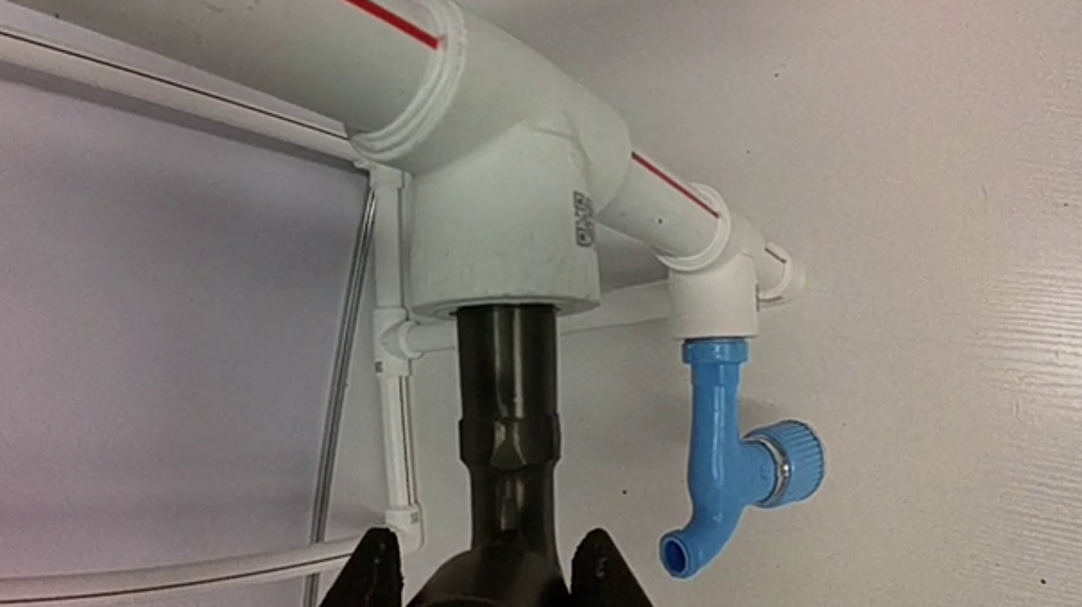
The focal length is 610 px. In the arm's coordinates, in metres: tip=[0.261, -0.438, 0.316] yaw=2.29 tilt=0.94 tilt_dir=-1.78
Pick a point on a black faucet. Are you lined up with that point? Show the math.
Black faucet: at (506, 416)
Where the gripper would land if it went straight down: (495, 550)
Gap right in the picture: about -0.004 m
Gap up in the picture: about 0.023 m
Picture right, in the arm's axes = (cos(yaw), sin(yaw)) = (cos(2.29), sin(2.29)) = (-0.659, 0.752)
Picture up, in the arm's axes = (-sin(yaw), cos(yaw)) = (-0.752, -0.659)
Move = gap right * picture right + gap up * picture up = -0.004 * (-0.659, 0.752) + 0.023 * (-0.752, -0.659) = (-0.015, -0.018) m
Target = tip + move = (0.261, -0.438) + (-0.015, -0.018) = (0.246, -0.456) m
Length of the move = sqrt((-0.015)^2 + (-0.018)^2) = 0.023 m
Lined up (within 0.02 m)? 0.023 >= 0.02, so no
